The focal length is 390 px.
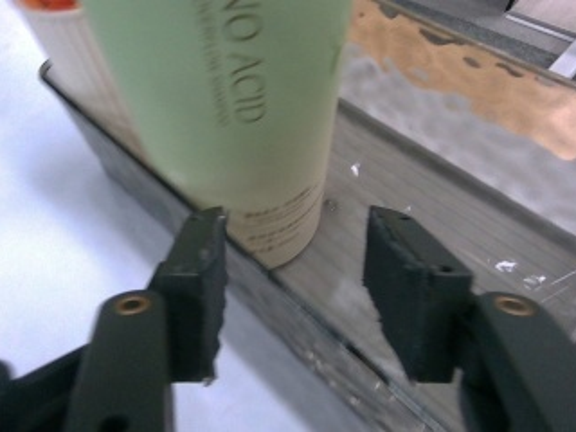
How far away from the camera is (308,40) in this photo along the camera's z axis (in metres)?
0.096

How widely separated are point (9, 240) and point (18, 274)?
2.5 centimetres

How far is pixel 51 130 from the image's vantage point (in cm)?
26.2

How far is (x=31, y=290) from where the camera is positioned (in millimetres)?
202

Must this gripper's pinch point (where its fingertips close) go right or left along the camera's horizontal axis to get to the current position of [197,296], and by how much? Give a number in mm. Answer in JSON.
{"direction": "left", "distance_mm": 18}

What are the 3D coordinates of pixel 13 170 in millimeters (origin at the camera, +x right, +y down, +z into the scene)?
(-181, -30, 244)

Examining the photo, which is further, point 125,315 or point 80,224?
point 80,224

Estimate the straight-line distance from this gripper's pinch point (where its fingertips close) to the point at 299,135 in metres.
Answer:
0.034

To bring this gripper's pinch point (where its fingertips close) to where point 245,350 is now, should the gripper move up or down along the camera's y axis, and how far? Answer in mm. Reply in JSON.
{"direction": "down", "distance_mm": 58}

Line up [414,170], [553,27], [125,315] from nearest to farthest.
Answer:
[125,315]
[414,170]
[553,27]

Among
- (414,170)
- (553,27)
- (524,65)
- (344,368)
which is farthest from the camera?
(553,27)

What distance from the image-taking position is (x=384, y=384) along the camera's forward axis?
0.107 m

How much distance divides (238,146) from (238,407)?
0.398 feet

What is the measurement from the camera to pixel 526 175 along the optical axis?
21.5cm

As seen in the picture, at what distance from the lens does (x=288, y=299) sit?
0.402 feet

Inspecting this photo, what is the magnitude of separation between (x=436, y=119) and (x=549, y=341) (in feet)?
0.627

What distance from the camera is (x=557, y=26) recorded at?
133.0cm

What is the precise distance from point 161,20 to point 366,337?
16.1 cm

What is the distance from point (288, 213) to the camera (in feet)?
0.531

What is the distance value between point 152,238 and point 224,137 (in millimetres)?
125

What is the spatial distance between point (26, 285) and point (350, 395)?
0.177 m

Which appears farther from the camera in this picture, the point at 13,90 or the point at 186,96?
the point at 13,90

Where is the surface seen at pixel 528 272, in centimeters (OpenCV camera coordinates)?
(12.2, 2.9, 20.8)

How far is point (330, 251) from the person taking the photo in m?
0.214

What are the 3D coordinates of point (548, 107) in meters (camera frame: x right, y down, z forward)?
(0.117, -0.049, 0.183)

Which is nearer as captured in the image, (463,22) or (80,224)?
(80,224)

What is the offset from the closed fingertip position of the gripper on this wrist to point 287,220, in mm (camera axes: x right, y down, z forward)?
(-2, -5, 53)
